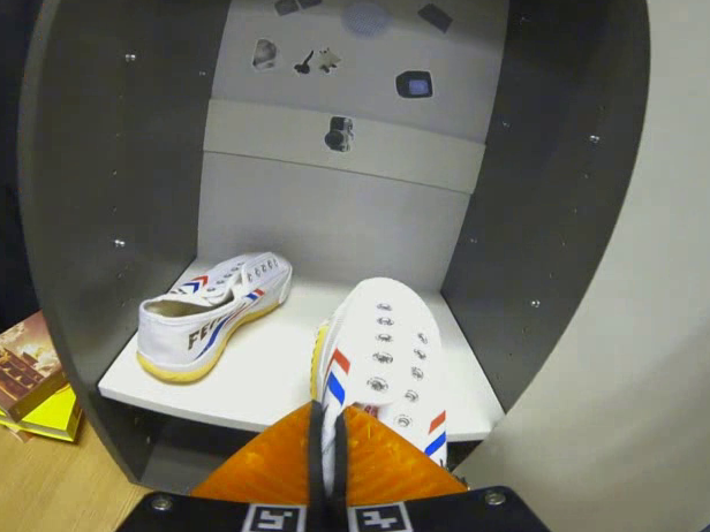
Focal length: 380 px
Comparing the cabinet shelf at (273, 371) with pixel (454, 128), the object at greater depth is pixel (454, 128).
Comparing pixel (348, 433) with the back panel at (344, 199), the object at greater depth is the back panel at (344, 199).
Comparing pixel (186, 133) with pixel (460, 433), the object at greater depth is pixel (186, 133).
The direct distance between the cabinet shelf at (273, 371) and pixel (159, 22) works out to 357 mm.
